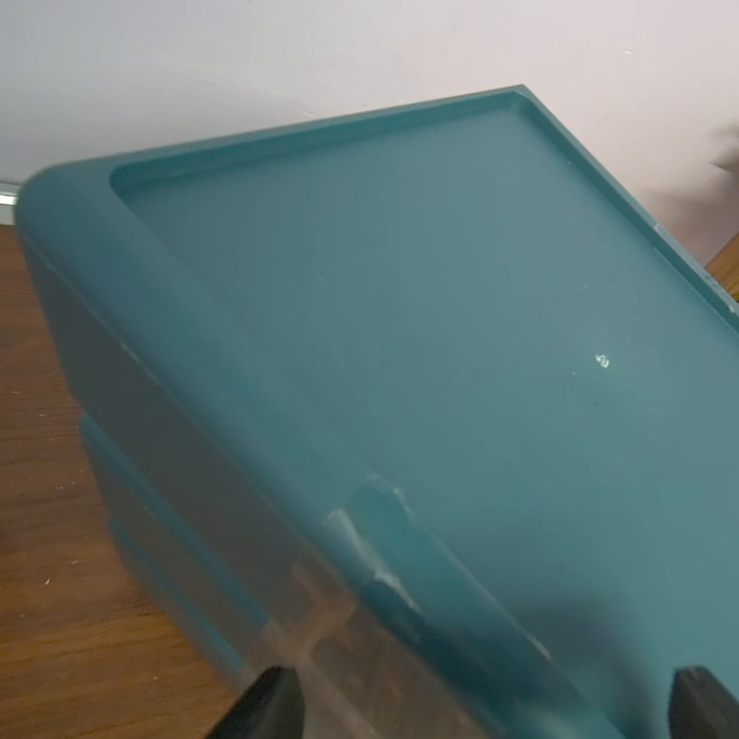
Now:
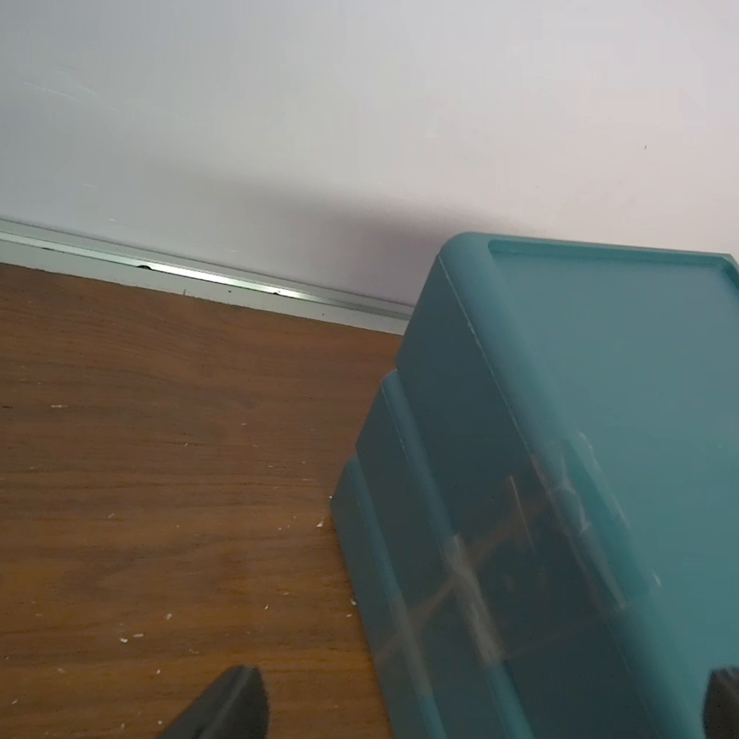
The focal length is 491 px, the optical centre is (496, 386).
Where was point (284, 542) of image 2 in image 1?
[70, 501]
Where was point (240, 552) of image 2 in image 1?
[3, 522]
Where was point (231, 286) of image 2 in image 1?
out of view
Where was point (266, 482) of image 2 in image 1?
[38, 435]
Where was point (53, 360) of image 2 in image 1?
out of view
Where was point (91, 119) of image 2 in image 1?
out of view
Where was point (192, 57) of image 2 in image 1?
out of view
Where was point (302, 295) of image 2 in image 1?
hidden
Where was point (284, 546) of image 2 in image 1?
[70, 506]
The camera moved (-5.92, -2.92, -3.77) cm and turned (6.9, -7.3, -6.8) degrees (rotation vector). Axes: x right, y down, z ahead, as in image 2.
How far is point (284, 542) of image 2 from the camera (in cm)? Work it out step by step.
Same point in image 1: (70, 501)
Lens distortion: small, but non-square pixels can throw off triangulation
Depth ≈ 30.6 cm
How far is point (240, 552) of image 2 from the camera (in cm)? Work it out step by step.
Same point in image 1: (3, 522)
Lens distortion: small, but non-square pixels can throw off triangulation
Depth ≈ 29.3 cm
